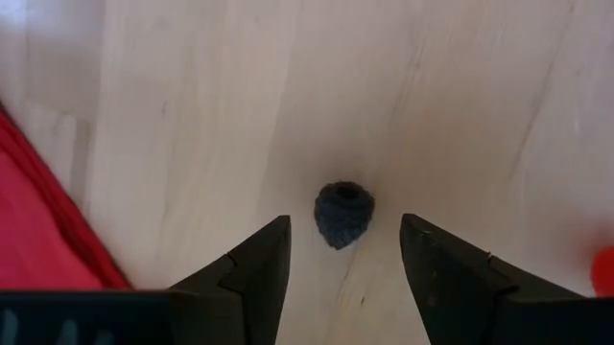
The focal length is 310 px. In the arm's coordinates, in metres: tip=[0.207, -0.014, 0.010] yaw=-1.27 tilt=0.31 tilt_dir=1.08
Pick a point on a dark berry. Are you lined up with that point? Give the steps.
Dark berry: at (342, 213)
Going straight down, the gripper lands at: (340, 224)
Error right in the image: about 0.001 m
Error up in the image: about 0.004 m
Image right, in the arm's axes = (cos(yaw), sin(yaw)) = (cos(-1.27), sin(-1.27)) = (0.296, -0.955)
Image up, in the arm's axes = (-sin(yaw), cos(yaw)) = (0.955, 0.296)
Move = error right * image right + error up * image up = 0.001 * (0.296, -0.955) + 0.004 * (0.955, 0.296) = (0.004, 0.000) m
New position = tip + move = (0.207, -0.014) + (0.004, 0.000) = (0.211, -0.014) m
Length of the move = sqrt(0.004^2 + 0.000^2) = 0.004 m
Lined up (within 0.02 m)? 0.004 < 0.02, so yes
